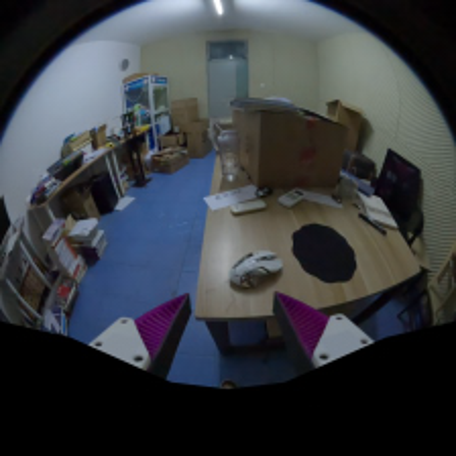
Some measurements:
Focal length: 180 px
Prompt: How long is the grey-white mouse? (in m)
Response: 0.12 meters

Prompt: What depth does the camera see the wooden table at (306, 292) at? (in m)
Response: 0.35 meters

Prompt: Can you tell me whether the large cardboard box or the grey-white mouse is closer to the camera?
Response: the grey-white mouse

